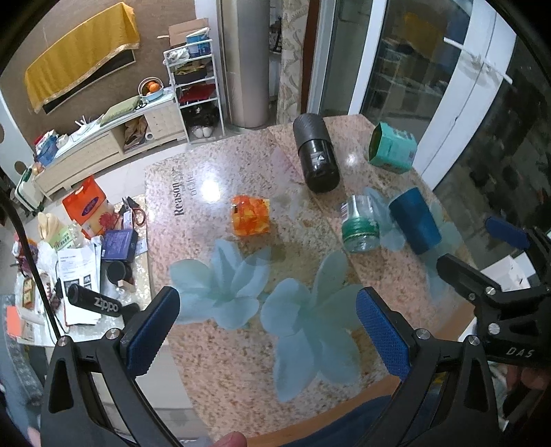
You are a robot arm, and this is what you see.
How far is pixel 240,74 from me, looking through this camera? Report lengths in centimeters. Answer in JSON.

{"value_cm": 118.0}

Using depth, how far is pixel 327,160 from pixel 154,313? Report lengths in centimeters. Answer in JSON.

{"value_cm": 35.0}

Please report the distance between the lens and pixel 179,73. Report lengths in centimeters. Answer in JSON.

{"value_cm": 104.5}

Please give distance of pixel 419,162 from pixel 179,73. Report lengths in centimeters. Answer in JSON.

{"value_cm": 150.8}

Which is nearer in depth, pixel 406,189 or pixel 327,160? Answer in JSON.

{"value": "pixel 327,160"}

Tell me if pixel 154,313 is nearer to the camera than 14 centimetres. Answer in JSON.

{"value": true}

